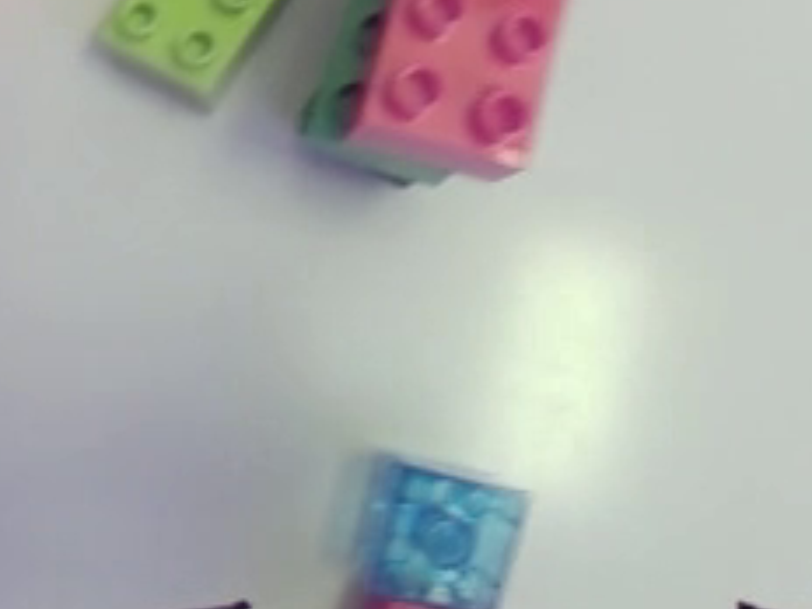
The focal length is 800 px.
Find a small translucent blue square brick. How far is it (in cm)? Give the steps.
Location: (442, 516)
Edges: (370, 522), (509, 558)
Apparent size = √((509 - 370)² + (558 - 522)²) = 144 px
True size ≈ 3.4 cm
Distance from the camera = focal length × true size / apparent size = 800 × 3.4 / 144 = 18.9 cm
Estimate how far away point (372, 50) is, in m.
0.131
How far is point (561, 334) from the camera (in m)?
0.208
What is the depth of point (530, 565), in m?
0.213
